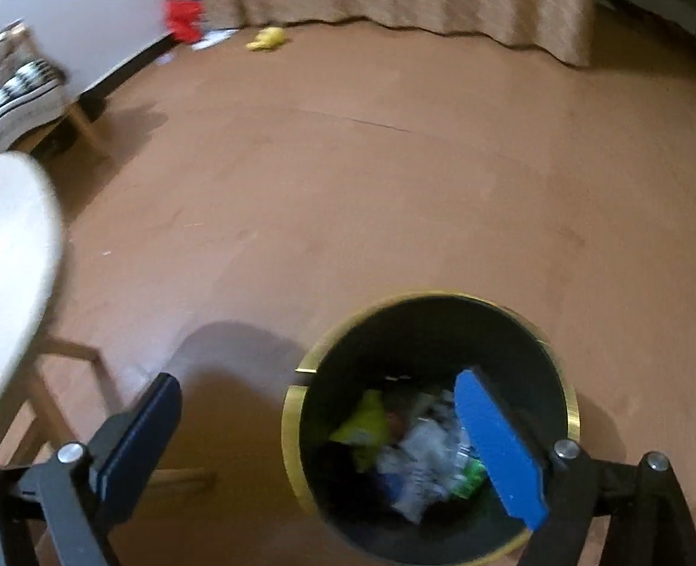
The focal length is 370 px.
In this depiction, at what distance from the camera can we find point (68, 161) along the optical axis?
3.836 ft

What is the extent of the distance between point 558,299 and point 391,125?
1.967ft

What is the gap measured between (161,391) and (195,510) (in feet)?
1.77

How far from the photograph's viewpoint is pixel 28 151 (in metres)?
0.76

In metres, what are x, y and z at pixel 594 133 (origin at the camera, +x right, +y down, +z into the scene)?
(0.708, -0.414, 0.797)

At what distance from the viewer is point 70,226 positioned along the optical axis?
0.91 meters

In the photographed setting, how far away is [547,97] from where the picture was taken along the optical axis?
902 mm

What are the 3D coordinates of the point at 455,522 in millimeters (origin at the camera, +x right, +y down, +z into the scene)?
(134, 285, 355)

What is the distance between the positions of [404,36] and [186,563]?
1.73 metres

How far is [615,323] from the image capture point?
532mm

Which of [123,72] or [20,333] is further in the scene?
[123,72]

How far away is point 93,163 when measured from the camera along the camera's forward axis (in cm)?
109.2

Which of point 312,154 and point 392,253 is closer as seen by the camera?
point 392,253

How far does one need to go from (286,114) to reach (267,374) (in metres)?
0.77

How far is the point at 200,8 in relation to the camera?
1528 millimetres

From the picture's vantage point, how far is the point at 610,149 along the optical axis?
0.76m

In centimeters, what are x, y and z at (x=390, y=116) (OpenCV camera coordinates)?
(12.1, -45.0, 91.5)

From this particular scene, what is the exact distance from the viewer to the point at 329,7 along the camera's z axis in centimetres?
132.6

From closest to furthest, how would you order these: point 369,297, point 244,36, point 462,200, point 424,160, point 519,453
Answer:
point 519,453 → point 369,297 → point 462,200 → point 424,160 → point 244,36

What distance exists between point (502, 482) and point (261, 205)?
788 mm

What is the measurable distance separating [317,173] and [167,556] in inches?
33.42

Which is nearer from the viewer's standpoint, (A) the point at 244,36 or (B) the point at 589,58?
(B) the point at 589,58

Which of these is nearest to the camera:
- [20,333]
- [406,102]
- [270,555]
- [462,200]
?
[20,333]
